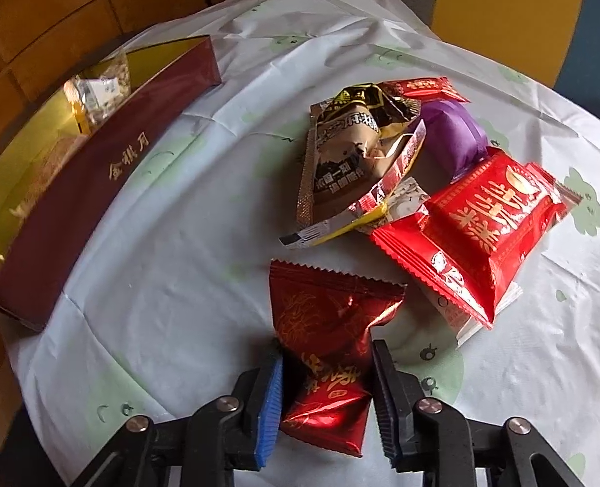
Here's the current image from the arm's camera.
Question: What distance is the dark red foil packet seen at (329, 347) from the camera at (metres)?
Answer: Estimated at 0.099 m.

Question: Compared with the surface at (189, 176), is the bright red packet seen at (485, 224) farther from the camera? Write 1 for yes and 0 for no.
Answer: 0

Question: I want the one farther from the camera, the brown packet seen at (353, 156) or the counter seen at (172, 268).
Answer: The counter is the more distant one.

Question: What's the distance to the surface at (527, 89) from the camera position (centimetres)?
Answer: About 22.0 cm from the camera.

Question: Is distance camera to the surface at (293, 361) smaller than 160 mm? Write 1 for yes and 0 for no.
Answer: 1

